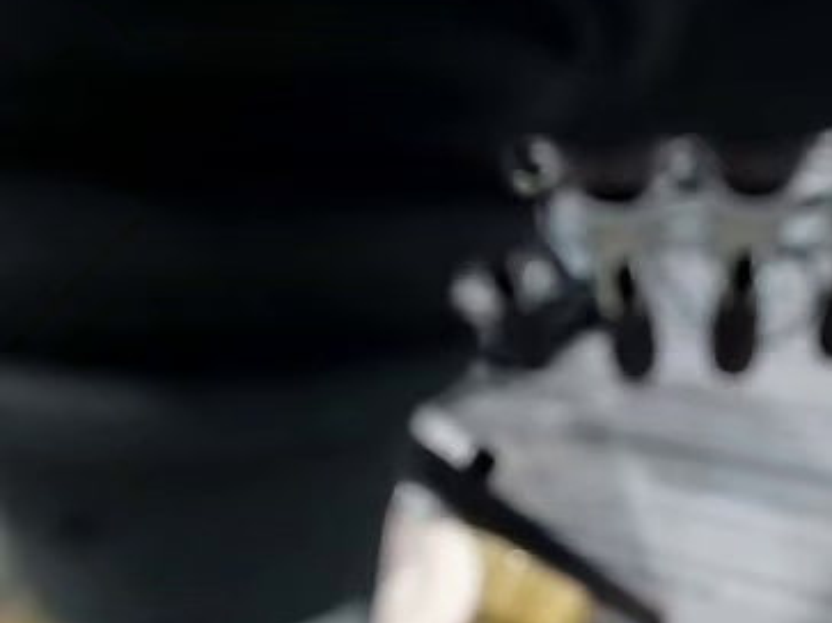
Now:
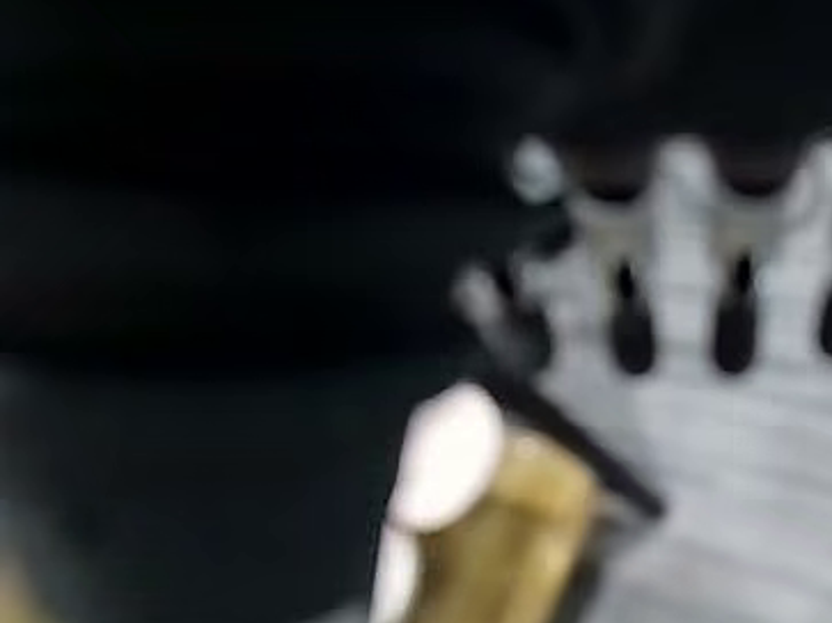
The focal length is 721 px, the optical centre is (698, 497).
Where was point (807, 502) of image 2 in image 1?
[812, 618]
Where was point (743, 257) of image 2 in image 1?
on the gripper
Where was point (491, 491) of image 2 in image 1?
[479, 609]
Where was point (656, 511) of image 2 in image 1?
out of view
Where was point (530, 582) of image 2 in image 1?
out of view
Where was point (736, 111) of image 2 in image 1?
on the gripper
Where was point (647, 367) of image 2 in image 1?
on the gripper
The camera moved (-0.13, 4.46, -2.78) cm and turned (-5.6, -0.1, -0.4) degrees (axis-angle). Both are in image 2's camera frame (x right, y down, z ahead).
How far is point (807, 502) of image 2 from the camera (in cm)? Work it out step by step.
In image 1: (812, 618)
Lens distortion: small
Corrected for the turn = (812, 618) rotated by (5.6, 0.1, 0.4) degrees = (811, 547)
Parallax in y = 547 - 502 = 45 px
Pixels from centre = 547 - 497 = 50 px
Depth = (focal length * move down - pixels from centre * move ahead) / parallax = (721 * 4.46 - 50 * (-2.78)) / 45 = (3215.66 - (-139)) / 45 = 3354.66 / 45 = 74.5 cm
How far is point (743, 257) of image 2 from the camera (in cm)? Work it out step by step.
In image 1: it moves with the camera, so can't triangulate
Depth by eye ~ 17.4 cm
